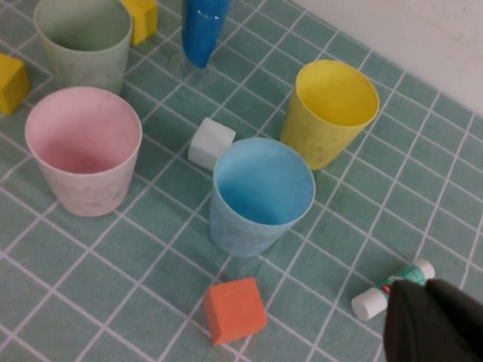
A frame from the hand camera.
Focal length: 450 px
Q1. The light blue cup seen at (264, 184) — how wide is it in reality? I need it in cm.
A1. 7.7 cm.

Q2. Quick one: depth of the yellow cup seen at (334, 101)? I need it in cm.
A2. 46.1 cm.

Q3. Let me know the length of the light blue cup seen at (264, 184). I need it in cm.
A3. 10.9 cm.

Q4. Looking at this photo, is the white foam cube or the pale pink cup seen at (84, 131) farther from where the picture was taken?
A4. The white foam cube.

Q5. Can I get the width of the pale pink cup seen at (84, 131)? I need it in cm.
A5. 7.8 cm.

